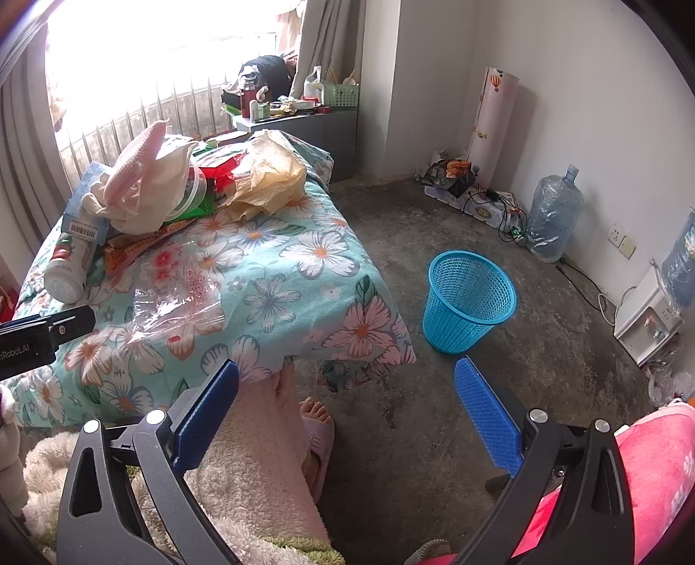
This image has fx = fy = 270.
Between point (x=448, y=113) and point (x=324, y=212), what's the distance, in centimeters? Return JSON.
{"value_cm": 153.0}
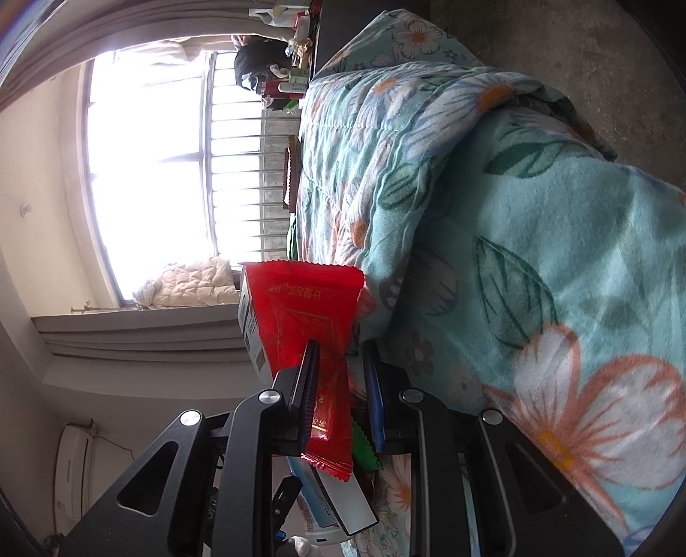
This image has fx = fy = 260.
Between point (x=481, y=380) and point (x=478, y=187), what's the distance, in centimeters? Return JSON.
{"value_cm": 5.7}
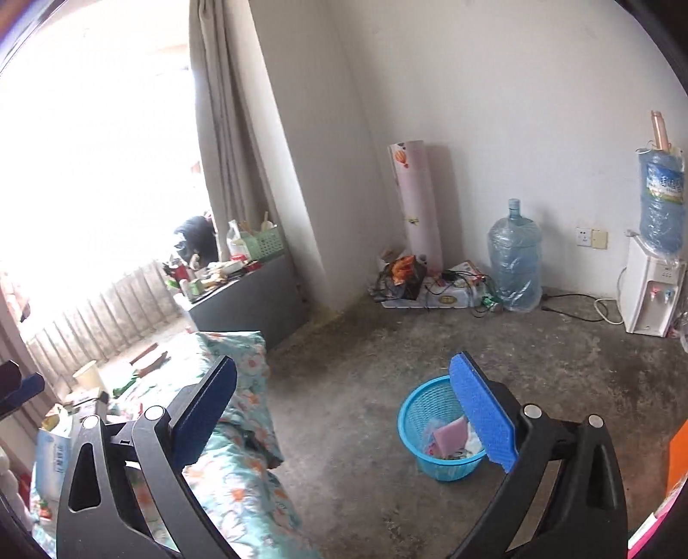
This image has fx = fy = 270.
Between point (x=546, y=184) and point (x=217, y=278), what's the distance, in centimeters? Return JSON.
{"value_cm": 162.4}
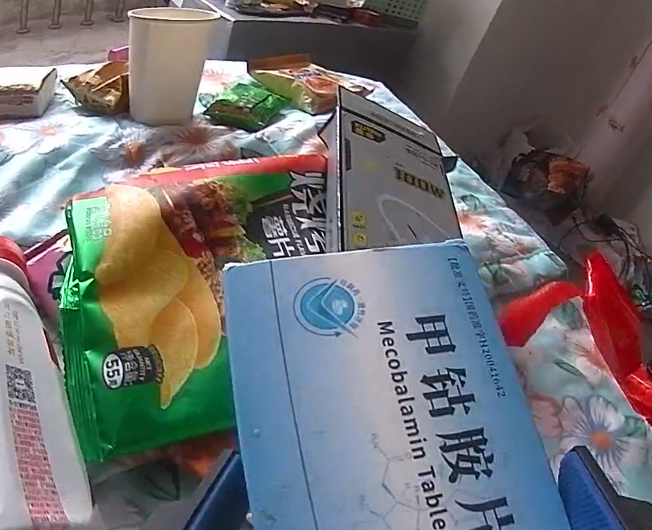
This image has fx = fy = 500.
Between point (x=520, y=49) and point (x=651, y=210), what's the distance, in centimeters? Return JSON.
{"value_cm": 72.8}
